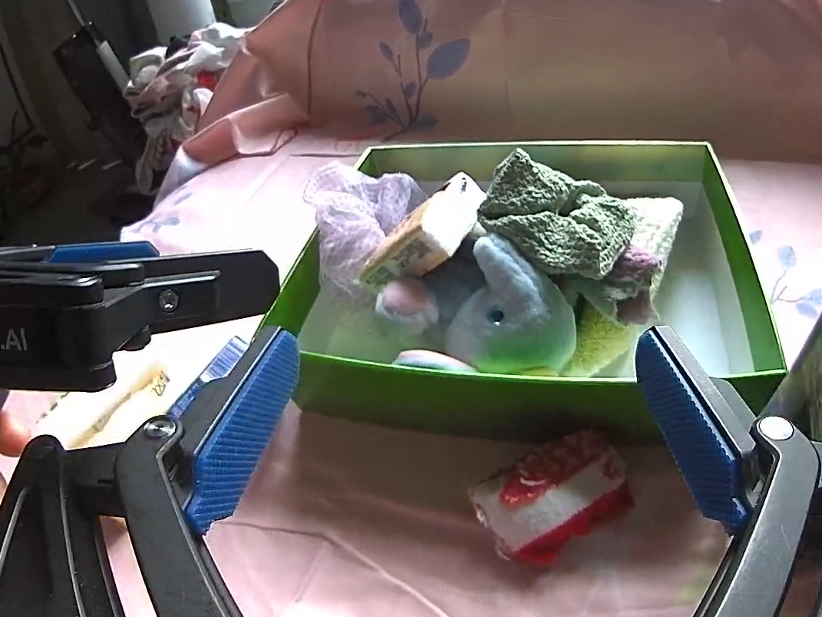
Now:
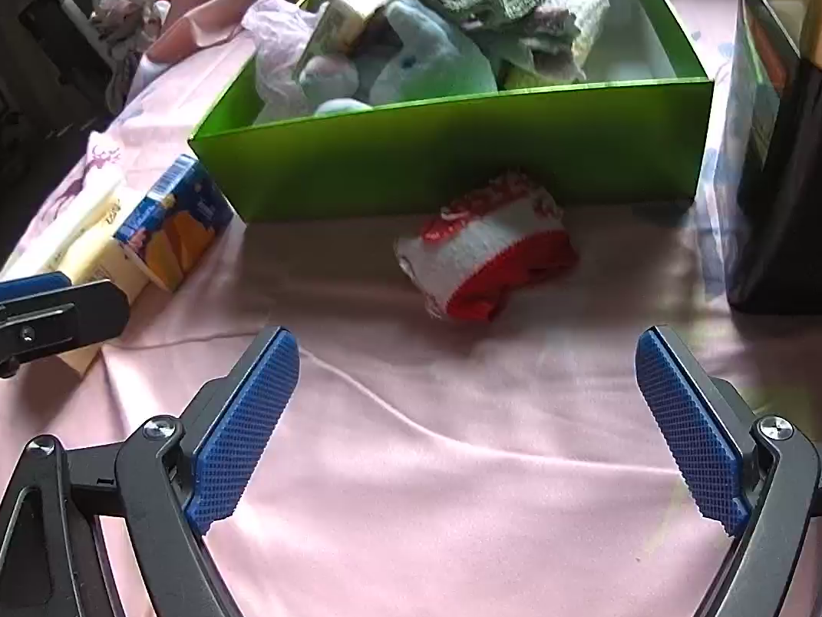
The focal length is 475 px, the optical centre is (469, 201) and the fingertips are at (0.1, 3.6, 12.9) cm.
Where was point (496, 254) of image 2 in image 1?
[567, 519]
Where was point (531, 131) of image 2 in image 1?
[612, 405]
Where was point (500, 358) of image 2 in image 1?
[556, 590]
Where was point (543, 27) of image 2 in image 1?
[630, 276]
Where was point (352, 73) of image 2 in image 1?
[433, 311]
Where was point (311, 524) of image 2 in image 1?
out of view
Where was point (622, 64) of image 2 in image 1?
[686, 273]
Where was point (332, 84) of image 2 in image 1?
[413, 325]
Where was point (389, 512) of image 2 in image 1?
out of view
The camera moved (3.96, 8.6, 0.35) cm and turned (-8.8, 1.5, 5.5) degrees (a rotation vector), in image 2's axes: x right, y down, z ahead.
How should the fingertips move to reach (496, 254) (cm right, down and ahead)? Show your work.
Same point in image 1: (567, 519)
Lens distortion: too large to triangulate
Estimated depth: about 18.8 cm
Right of the camera = (x - centre x) * depth / focal length = (496 - 469) * 18.8 / 475 = 1.1 cm
Down from the camera = (y - centre y) * depth / focal length = (254 - 201) * 18.8 / 475 = 2.1 cm
Offset = (right, down, depth) - fingertips = (1.1, 2.1, 18.8) - (0.1, 3.6, 12.9) = (1.0, -1.5, 5.9) cm
Between the fingers? no
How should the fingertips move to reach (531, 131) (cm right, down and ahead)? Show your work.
Same point in image 1: (612, 405)
Lens distortion: too large to triangulate
Estimated depth: about 20.5 cm
Right of the camera = (x - centre x) * depth / focal length = (531 - 469) * 20.5 / 475 = 2.7 cm
Down from the camera = (y - centre y) * depth / focal length = (131 - 201) * 20.5 / 475 = -3.0 cm
Offset = (right, down, depth) - fingertips = (2.7, -3.0, 20.5) - (0.1, 3.6, 12.9) = (2.6, -6.6, 7.6) cm
Between the fingers? no
